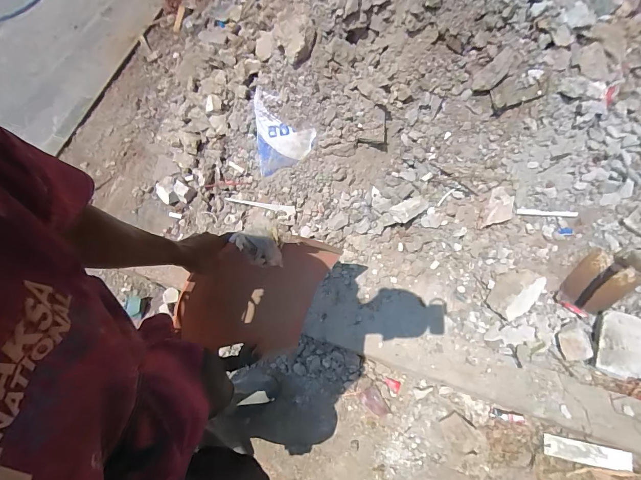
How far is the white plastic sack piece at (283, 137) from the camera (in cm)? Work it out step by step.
Edge pixels: (263, 91), (263, 176)
True size ≈ 32.6 cm
Apparent size = 176 - 91 = 85 px
Focal length ≈ 340 px
Distance = focal length · true size / apparent size = 340 · 32.6 / 85 = 130.4 cm
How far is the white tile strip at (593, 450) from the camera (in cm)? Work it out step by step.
Edge pixels: (543, 443), (633, 463)
True size ≈ 29.0 cm
Apparent size = √((633 - 543)² + (463 - 443)²) = 92 px
Distance = focal length · true size / apparent size = 340 · 29.0 / 92 = 107.2 cm
